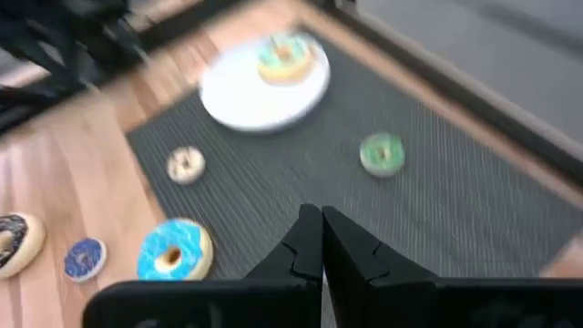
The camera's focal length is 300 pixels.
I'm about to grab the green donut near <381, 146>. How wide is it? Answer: roughly 5.0 centimeters
